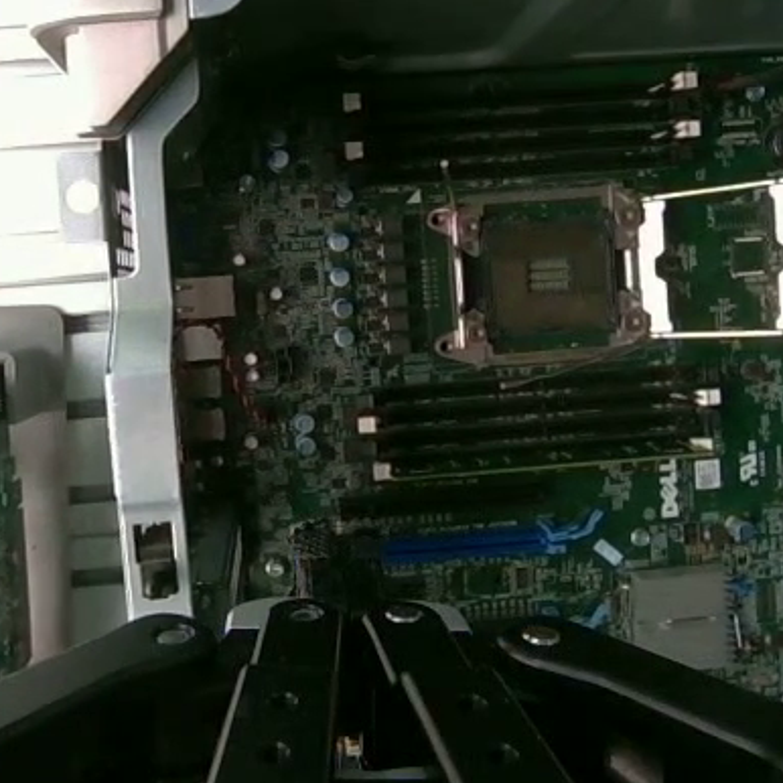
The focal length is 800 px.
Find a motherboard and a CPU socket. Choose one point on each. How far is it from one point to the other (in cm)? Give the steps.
Motherboard: at (522, 345), depth ≈ 35.1 cm
CPU socket: at (544, 258), depth ≈ 35.0 cm
Gap across the image ≈ 3.9 cm
Depth gap = 35.1 - 35.0 = 0.1 cm
Total distance = sqrt(gap across the image^2 + depth gap^2) = sqrt(3.9^2 + 0.1^2) = 3.9 cm
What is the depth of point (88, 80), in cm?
20.4
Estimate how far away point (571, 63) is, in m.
0.345
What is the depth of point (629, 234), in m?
0.347
